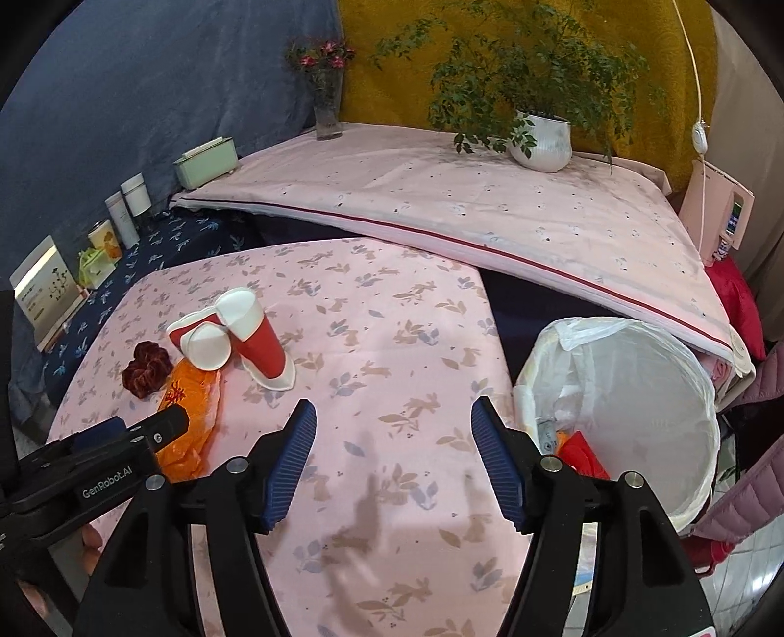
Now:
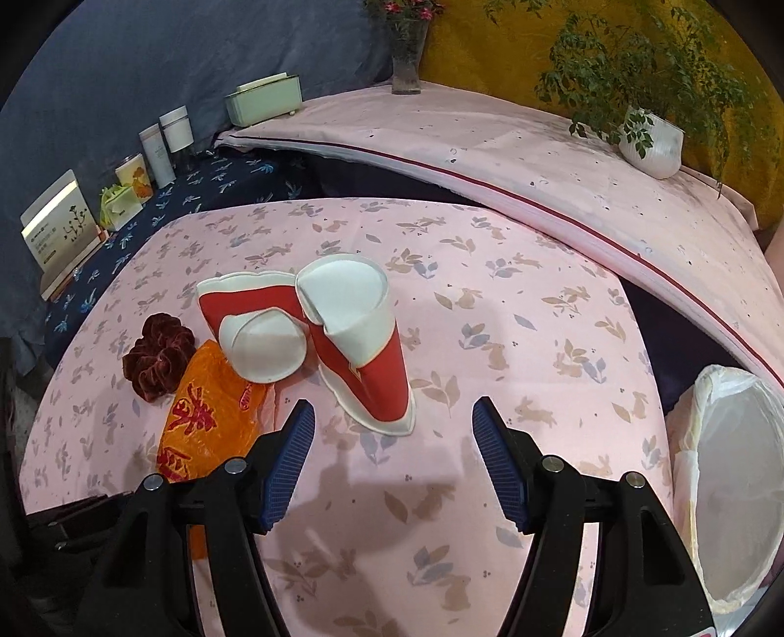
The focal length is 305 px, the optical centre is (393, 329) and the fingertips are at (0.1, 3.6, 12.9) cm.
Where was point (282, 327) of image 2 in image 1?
[213, 332]
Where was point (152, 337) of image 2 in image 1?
[140, 357]
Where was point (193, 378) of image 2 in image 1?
[173, 378]
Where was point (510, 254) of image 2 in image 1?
[377, 268]
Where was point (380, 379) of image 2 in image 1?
[261, 351]
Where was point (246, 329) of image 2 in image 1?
[192, 337]
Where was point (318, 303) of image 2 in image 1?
[222, 313]
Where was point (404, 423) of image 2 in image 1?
[286, 382]
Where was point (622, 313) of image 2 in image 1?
[468, 294]
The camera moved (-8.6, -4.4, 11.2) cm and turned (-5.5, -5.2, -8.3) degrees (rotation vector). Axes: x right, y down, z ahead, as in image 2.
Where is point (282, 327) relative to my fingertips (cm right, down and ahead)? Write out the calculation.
In image 1: (213, 332)
Lens distortion: significant, but it mostly cancels in the depth
Without the rotation = (213, 332) rotated by (5.5, 5.2, 8.3) degrees = (251, 280)
Parallax in y = 280 - 327 = -47 px
Pixels from centre = 280 - 329 = -49 px
Depth = (focal length · move down - pixels from centre · move ahead) / parallax = (305 · (-4.4) - (-49) · 11.2) / (-47) = (-1342 - (-548.8)) / (-47) = -793.2 / (-47) = 16.9 cm
Right of the camera ≈ -6.4 cm
Down from the camera ≈ -0.1 cm
From the fingertips = (right, down, depth) - fingertips = (-6.4, -0.1, 16.9) - (0.1, 3.6, 12.9) = (-6.5, -3.7, 4.0) cm
Between the fingers? no
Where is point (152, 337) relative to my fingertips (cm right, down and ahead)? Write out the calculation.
In image 1: (140, 357)
Lens distortion: too large to triangulate
Depth ≈ 20.1 cm
Right of the camera ≈ -20.8 cm
Down from the camera ≈ 0.7 cm
From the fingertips = (right, down, depth) - fingertips = (-20.8, 0.7, 20.1) - (0.1, 3.6, 12.9) = (-20.9, -2.9, 7.2) cm
Between the fingers? no
